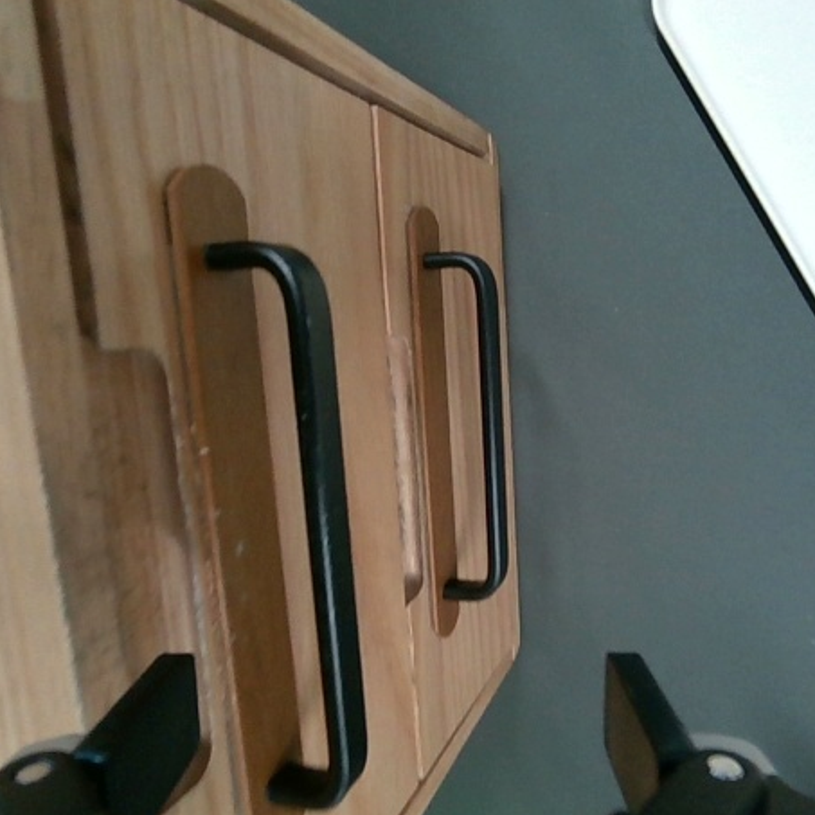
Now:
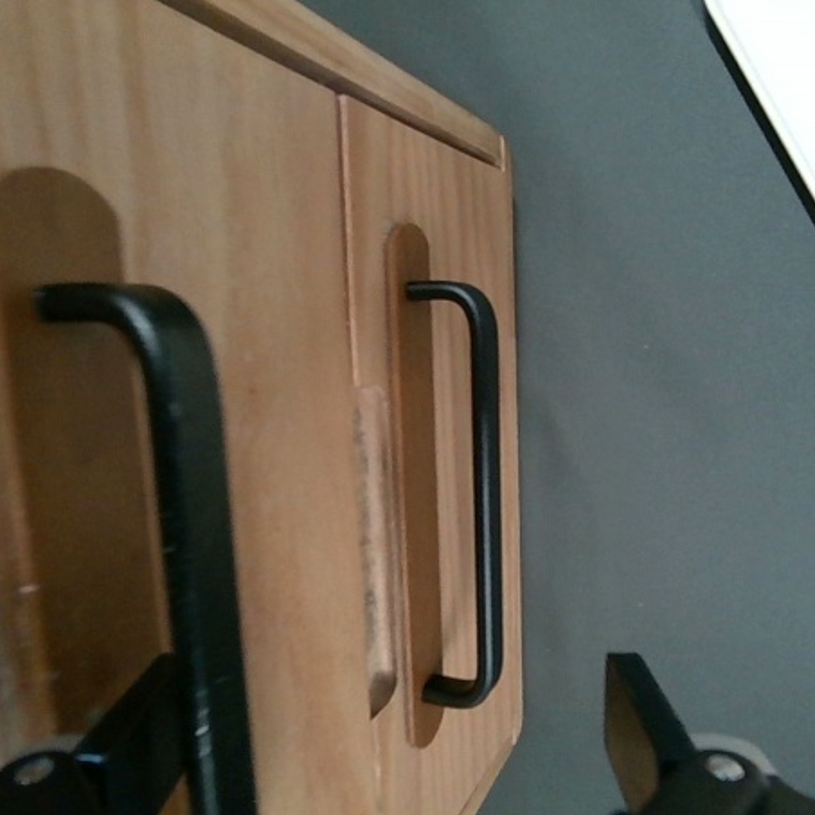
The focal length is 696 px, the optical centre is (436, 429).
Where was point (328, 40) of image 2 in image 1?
[363, 63]
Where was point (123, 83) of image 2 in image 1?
[241, 105]
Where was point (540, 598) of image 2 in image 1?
[532, 532]
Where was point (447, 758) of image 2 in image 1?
[462, 652]
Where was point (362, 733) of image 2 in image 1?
[400, 615]
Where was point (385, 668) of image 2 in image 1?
[413, 570]
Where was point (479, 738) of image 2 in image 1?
[486, 644]
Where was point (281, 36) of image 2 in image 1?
[333, 63]
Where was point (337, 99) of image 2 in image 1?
[370, 109]
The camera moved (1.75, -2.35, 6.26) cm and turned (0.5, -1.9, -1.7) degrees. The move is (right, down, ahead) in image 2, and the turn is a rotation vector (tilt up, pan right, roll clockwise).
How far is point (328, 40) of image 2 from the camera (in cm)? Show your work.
Match in image 1: (363, 63)
Lens distortion: small
Corrected for the turn = (363, 63) rotated by (-0.5, 1.9, 1.7) degrees = (397, 70)
Parallax in x = 397 - 328 = 69 px
Pixels from centre = 397 - 436 = -39 px
Depth = (focal length * move right - pixels from centre * move ahead) / parallax = (696 * 1.75 - (-39) * 6.26) / 69 = (1218 - (-244.14)) / 69 = 1462.14 / 69 = 21.2 cm
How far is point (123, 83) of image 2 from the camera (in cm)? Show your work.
Match in image 1: (241, 105)
Lens distortion: small
Corrected for the turn = (241, 105) rotated by (-0.5, 1.9, 1.7) degrees = (276, 110)
Parallax in x = 276 - 123 = 153 px
Pixels from centre = 276 - 436 = -160 px
Depth = (focal length * move right - pixels from centre * move ahead) / parallax = (696 * 1.75 - (-160) * 6.26) / 153 = (1218 - (-1001.6)) / 153 = 2219.6 / 153 = 14.5 cm
